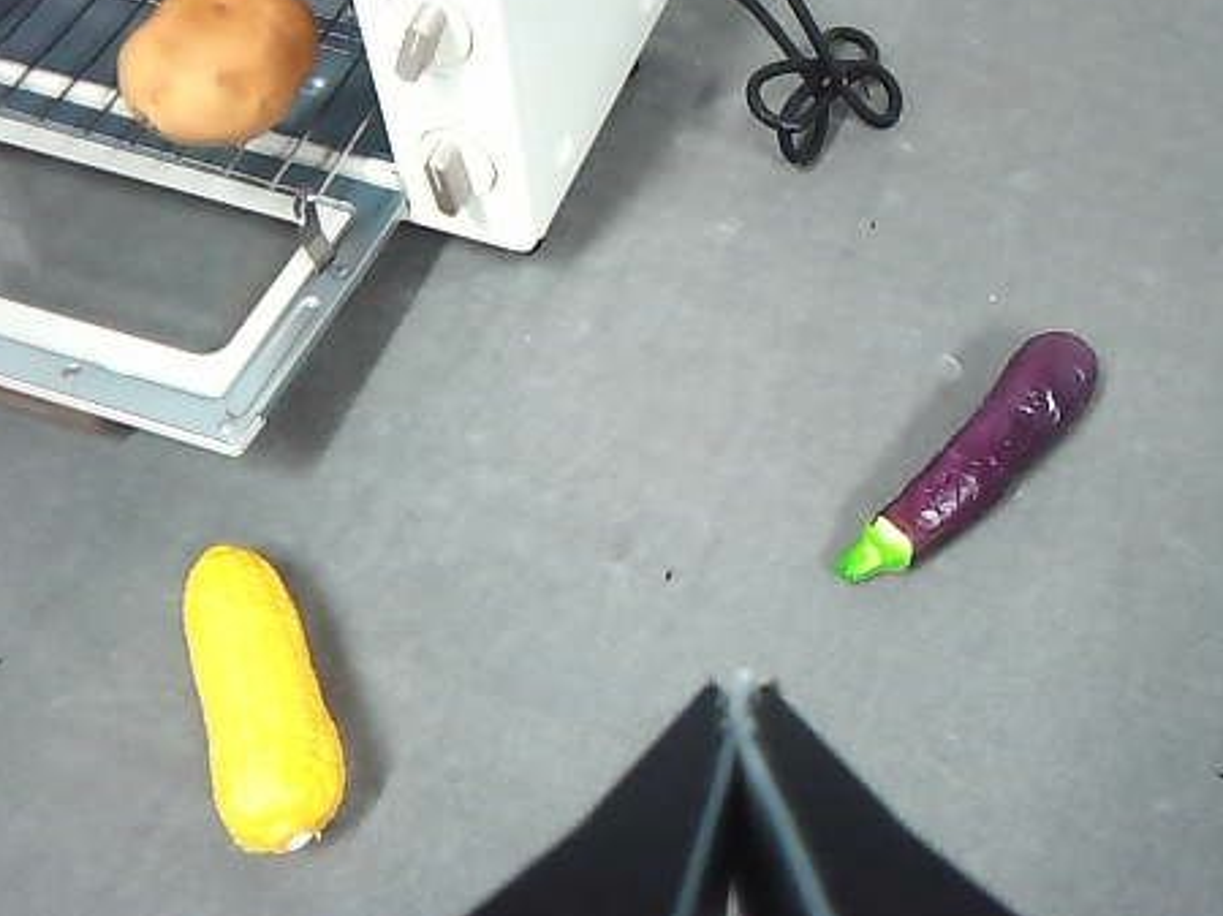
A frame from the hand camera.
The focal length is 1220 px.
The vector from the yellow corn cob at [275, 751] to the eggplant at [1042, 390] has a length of 353 mm.
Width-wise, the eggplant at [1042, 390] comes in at 32 mm.
